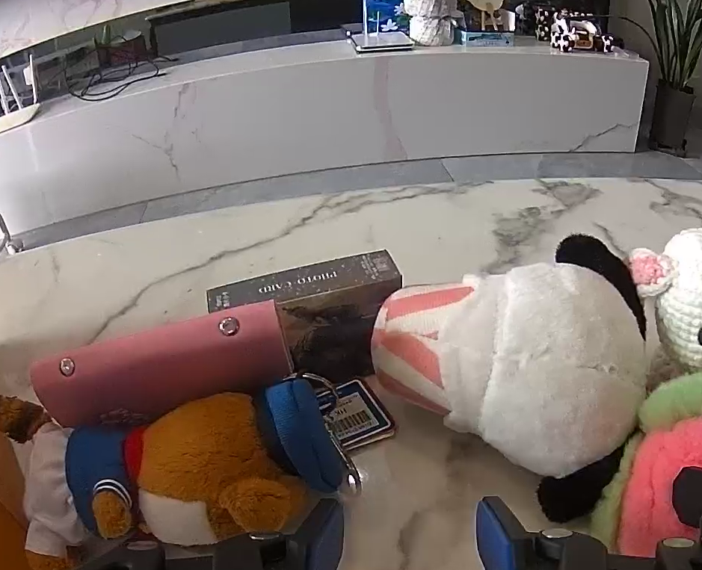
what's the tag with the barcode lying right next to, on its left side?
the bear's blue hat
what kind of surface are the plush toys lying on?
a white marble-look tabletop
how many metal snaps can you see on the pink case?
two
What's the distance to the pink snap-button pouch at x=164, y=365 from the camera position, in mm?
194
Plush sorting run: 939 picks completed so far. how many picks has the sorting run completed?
The run has completed 939 picks so far.
